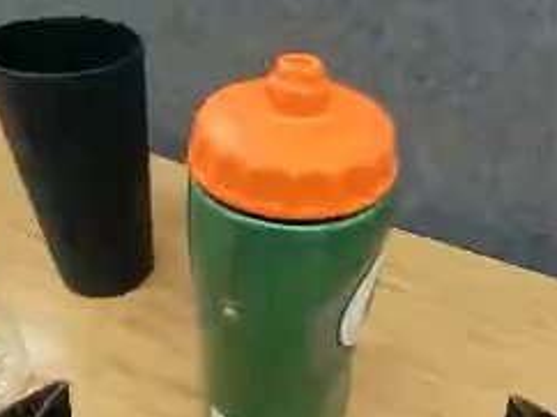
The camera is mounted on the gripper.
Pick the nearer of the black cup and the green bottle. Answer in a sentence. Pretty sure it's the green bottle.
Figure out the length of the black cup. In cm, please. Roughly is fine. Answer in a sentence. My estimate is 17 cm.
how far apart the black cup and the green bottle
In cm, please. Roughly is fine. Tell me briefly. Just about 19 cm.
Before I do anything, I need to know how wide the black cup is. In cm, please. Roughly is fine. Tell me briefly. About 8 cm.
